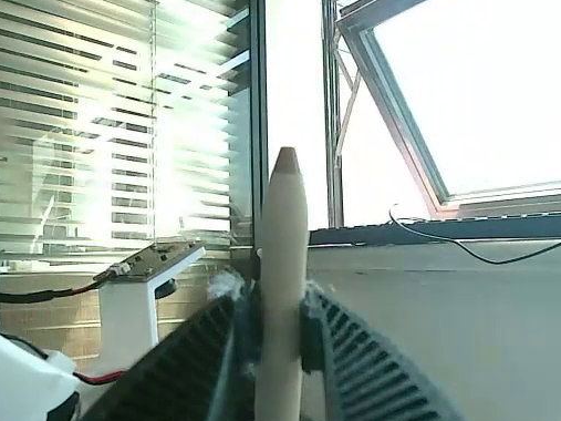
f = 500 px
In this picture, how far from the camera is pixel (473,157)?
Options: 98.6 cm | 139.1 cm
98.6 cm

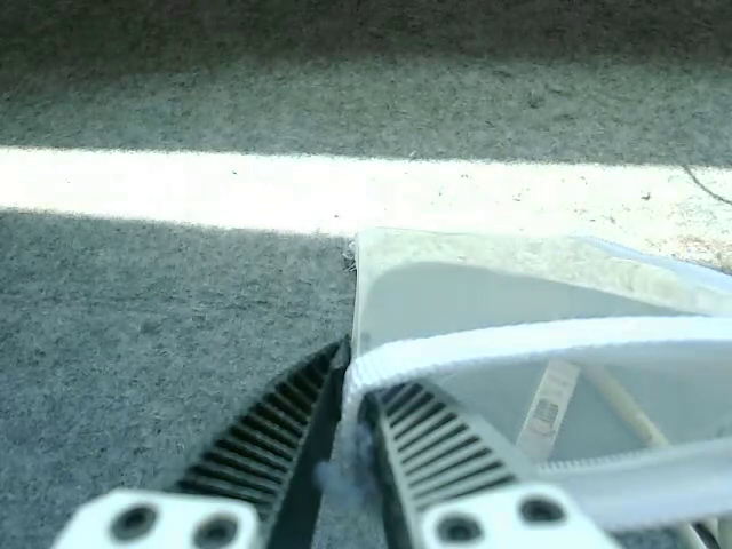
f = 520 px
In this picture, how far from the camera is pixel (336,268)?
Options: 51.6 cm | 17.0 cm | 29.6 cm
29.6 cm

